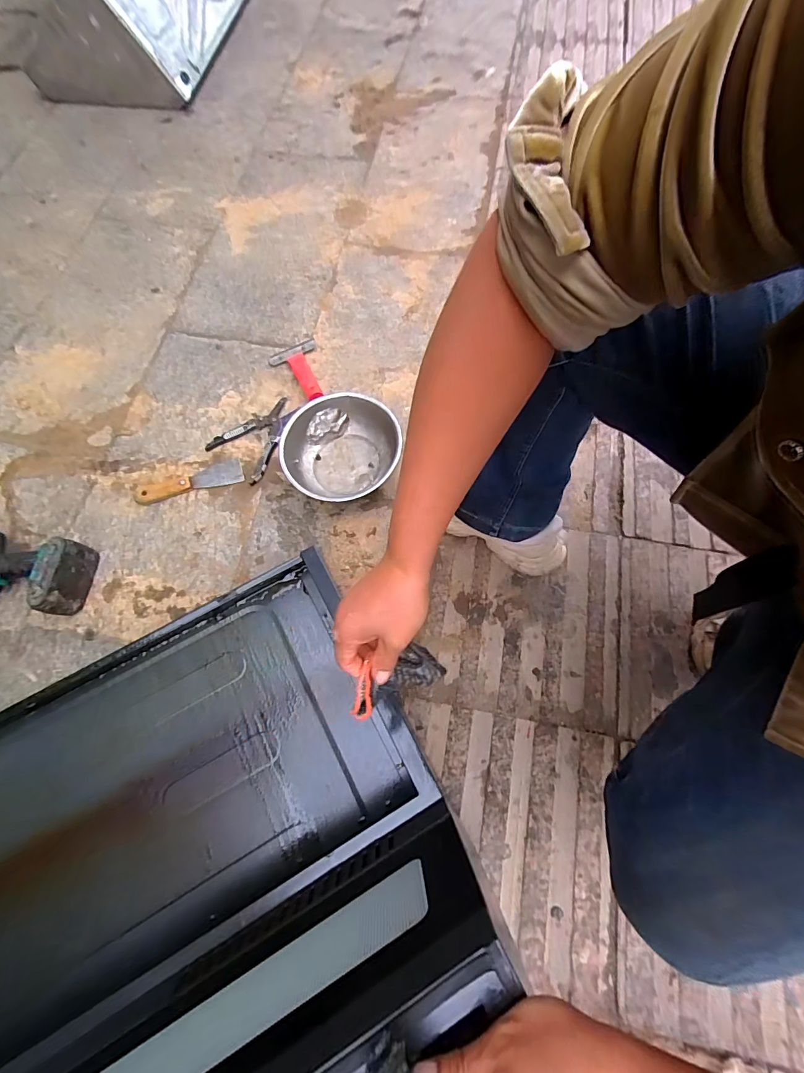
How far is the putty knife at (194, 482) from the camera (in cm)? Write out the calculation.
Opposite edges: (133, 496), (242, 469)
True size parallel to the image plane ≈ 20.0 cm
Apparent size = √((242 − 133)² + (496 − 469)²) = 112 px
Focal length ≈ 420 px
Distance = focal length × true size ÷ apparent size = 420 × 20.0 ÷ 112 = 75.0 cm
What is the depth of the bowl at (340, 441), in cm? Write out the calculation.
Opposite edges: (278, 447), (402, 447)
True size parallel to the image plane ≈ 21.3 cm
Apparent size = 402 − 278 = 124 px
Distance = focal length × true size ÷ apparent size = 420 × 21.3 ÷ 124 = 72.1 cm
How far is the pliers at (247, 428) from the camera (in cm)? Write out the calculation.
Opposite edges: (205, 450), (287, 400)
True size parallel to the image plane ≈ 17.9 cm
Apparent size = √((287 − 205)² + (450 − 400)²) = 96 px
Distance = focal length × true size ÷ apparent size = 420 × 17.9 ÷ 96 = 78.3 cm
